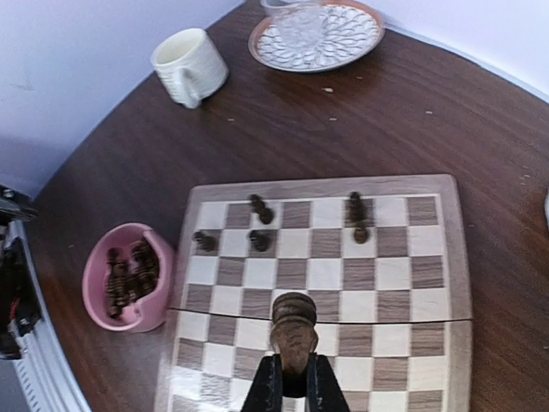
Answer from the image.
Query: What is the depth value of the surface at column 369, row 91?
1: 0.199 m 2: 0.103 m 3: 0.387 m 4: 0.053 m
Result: 3
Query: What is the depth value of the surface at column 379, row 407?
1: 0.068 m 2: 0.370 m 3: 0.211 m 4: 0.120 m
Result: 3
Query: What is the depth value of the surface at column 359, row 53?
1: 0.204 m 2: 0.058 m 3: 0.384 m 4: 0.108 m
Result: 3
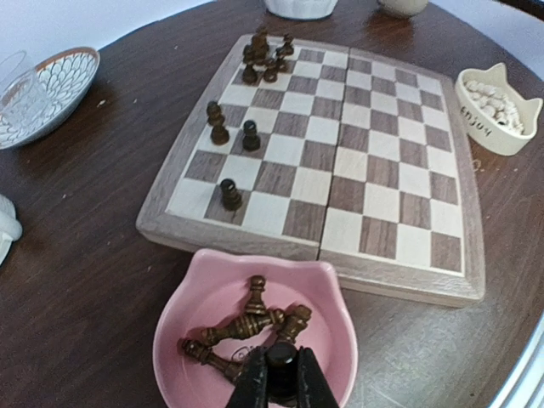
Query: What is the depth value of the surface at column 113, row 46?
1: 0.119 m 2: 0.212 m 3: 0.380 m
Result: 3
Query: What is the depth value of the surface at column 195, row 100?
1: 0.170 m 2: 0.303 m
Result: 2
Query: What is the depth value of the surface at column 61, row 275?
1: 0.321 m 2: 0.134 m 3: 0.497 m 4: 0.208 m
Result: 4
